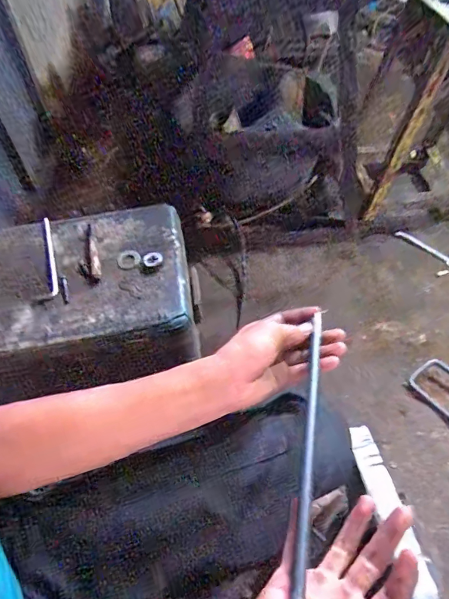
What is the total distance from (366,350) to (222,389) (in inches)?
31.56

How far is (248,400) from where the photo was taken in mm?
406

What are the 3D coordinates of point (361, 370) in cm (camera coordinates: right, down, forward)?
(35.4, 19.5, 105.1)

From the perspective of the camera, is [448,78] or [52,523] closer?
[52,523]

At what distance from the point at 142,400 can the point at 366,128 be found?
1.17m

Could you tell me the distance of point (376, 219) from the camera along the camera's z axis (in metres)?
1.36

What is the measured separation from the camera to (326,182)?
1.36m

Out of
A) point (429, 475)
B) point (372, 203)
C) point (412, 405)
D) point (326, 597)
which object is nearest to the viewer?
point (326, 597)

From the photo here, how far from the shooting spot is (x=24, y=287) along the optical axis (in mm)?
807

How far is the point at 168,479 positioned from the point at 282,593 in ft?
0.60

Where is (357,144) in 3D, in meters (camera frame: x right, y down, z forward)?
(0.395, -0.430, 1.312)

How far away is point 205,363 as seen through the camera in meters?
0.40

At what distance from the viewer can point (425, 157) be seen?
1.37 metres

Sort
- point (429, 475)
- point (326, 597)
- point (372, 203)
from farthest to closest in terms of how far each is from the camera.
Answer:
point (372, 203) → point (429, 475) → point (326, 597)

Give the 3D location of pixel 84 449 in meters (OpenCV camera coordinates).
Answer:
(-0.132, 0.147, 0.382)

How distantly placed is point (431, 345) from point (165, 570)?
93.9cm

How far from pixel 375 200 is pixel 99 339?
98.9 centimetres

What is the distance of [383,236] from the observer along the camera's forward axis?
134.3 cm

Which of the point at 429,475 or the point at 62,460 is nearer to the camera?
the point at 62,460

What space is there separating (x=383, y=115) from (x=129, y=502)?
3.957 ft

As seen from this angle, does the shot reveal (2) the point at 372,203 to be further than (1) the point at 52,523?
Yes

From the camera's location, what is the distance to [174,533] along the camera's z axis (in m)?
0.42

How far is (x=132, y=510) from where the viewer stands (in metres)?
0.41
